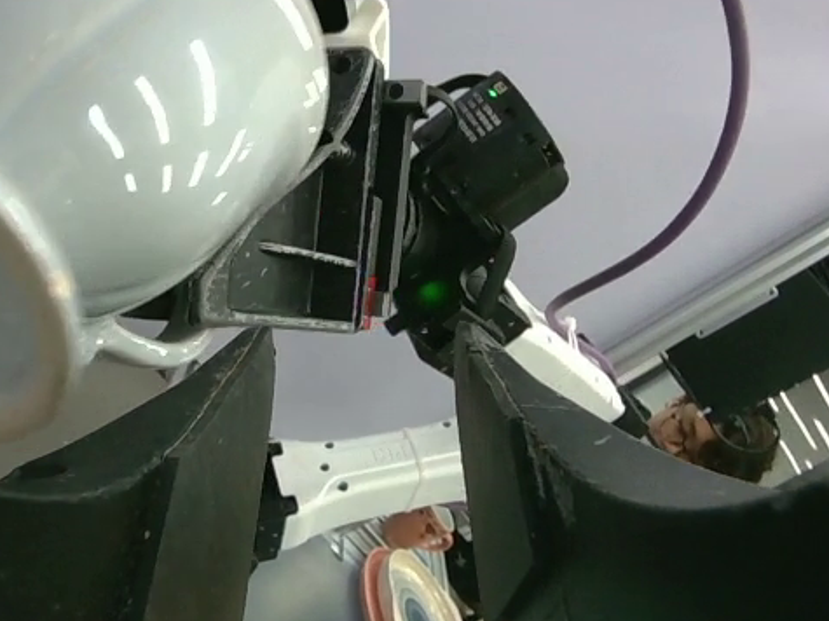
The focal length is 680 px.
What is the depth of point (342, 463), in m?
0.508
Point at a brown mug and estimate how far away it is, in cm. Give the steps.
Location: (407, 531)
Edge pixels: (383, 529), (451, 529)
Span in the image = 451 − 383 = 68 px
Physical span ≈ 10.2 cm
Distance from the camera = focal length × physical span ÷ span in the image = 680 × 10.2 ÷ 68 = 102.0 cm
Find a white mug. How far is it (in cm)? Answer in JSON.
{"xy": [86, 96], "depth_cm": 11.1}
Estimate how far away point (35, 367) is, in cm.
10.2
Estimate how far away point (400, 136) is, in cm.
25.7
